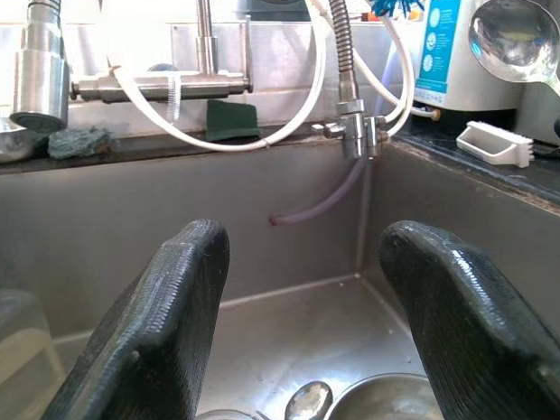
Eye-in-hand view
* **pixel <434, 201> depth from viewpoint:** 373 millimeters.
* **range to pixel <352, 166>:** 469 millimeters.
* **less depth (pixel <352, 270> vs the spoon at <309, 403>):** The spoon at <309, 403>.
